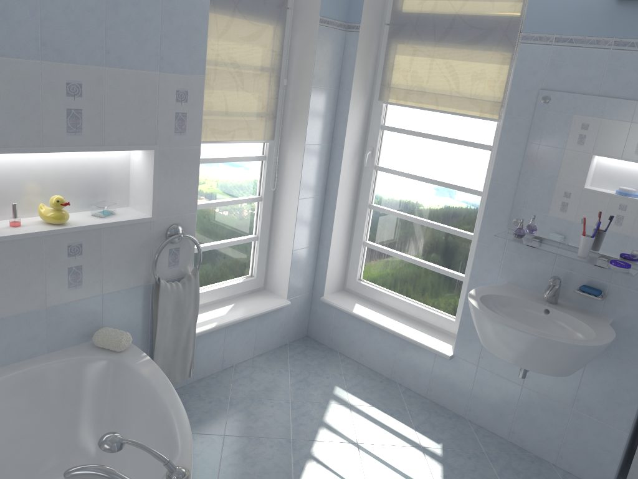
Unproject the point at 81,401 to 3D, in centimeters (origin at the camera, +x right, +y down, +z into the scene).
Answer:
(-103, 70, 239)

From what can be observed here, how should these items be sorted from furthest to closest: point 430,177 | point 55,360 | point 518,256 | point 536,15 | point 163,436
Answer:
1. point 430,177
2. point 518,256
3. point 536,15
4. point 55,360
5. point 163,436

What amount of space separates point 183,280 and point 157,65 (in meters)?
1.04

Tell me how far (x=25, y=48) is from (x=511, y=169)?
2.18 m

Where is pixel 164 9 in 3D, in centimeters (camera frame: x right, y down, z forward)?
(-66, -98, 236)

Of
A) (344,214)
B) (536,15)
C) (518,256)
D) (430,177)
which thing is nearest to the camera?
(536,15)

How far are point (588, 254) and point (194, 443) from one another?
2.02 m

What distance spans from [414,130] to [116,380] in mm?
2128

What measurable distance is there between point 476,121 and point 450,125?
0.15 metres

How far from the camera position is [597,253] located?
254cm

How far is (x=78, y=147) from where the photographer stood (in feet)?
7.36

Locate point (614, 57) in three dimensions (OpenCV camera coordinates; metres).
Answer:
(1.28, -0.78, 2.38)

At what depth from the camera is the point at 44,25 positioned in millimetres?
2023

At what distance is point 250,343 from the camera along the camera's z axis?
3.41 m

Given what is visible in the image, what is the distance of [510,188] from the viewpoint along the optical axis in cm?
276

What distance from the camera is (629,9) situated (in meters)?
2.32

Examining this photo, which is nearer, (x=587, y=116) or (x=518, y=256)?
(x=587, y=116)

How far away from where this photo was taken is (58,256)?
91.0 inches

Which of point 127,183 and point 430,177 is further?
point 430,177

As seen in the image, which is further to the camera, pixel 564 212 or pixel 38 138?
pixel 564 212

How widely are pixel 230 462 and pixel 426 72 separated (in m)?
2.32

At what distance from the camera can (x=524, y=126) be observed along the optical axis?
2673 millimetres

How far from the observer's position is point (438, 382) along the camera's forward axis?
320cm
